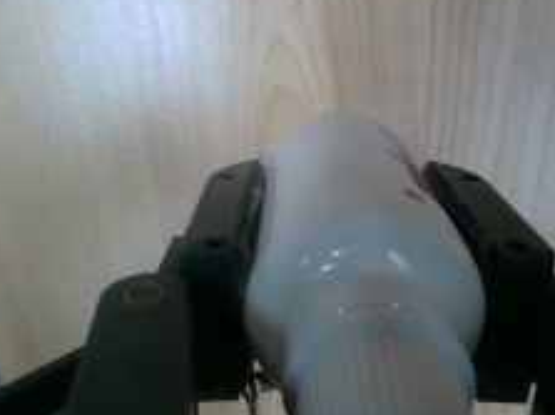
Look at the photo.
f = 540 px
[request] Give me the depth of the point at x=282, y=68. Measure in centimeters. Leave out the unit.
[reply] 16.3
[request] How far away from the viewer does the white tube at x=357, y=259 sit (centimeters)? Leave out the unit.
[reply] 7.2
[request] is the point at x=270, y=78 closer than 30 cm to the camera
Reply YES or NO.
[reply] YES
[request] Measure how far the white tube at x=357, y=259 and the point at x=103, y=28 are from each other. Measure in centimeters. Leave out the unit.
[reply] 12.4
